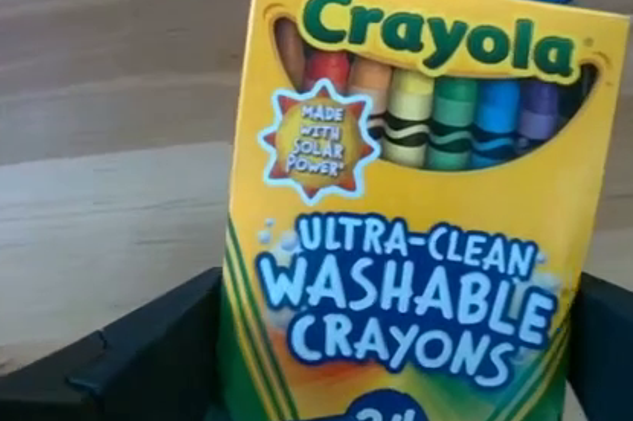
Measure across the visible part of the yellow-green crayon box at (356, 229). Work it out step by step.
Real span: about 6.2 cm
Edge pixels: (231, 210), (582, 264)
Span in pixels = sqrt((582 - 231)^2 + (264 - 210)^2) = 355 px
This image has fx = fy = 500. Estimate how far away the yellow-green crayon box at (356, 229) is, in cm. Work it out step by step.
Depth = focal length * real span / span in pixels = 500 * 6.2 / 355 = 8.7 cm
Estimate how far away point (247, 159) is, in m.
0.084
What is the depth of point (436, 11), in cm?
8.2
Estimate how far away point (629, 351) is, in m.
0.078
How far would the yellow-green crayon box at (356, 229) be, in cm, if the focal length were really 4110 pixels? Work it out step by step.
Depth = focal length * real span / span in pixels = 4110 * 6.2 / 355 = 71.8 cm
